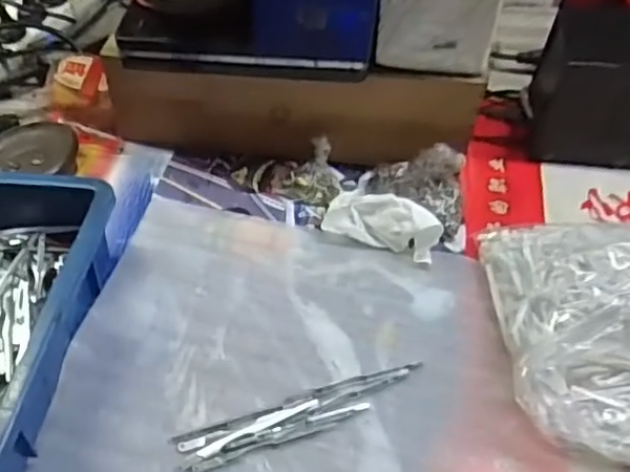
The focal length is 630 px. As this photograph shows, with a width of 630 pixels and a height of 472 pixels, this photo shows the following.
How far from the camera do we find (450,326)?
1.665 ft

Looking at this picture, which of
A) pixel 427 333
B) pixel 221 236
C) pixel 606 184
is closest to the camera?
pixel 427 333

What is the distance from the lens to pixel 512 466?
42.8 centimetres

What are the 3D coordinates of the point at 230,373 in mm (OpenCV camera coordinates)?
(-66, 106, 468)

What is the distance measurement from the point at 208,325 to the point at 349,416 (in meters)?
0.134

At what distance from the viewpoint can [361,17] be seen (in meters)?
0.501

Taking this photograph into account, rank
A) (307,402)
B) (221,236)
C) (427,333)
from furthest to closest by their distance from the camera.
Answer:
(221,236), (427,333), (307,402)

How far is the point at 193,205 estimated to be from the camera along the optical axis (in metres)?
0.591

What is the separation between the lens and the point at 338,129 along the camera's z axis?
0.615m

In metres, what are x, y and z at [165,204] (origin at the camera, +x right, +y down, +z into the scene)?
(-0.142, -0.030, 0.581)

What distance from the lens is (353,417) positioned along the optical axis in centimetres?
44.2

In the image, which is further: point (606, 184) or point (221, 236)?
point (606, 184)

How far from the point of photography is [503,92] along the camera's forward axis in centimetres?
71.6

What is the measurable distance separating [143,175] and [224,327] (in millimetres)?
209

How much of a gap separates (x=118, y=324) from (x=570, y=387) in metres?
0.326

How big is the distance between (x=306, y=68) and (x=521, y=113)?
8.59 inches

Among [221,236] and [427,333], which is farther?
[221,236]

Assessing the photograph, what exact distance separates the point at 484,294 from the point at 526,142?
0.608 feet

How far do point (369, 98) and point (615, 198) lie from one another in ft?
0.784

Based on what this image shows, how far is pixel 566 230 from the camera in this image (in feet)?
1.730

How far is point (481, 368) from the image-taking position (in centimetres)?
47.4

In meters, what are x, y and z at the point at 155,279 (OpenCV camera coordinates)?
(-0.136, 0.037, 0.518)
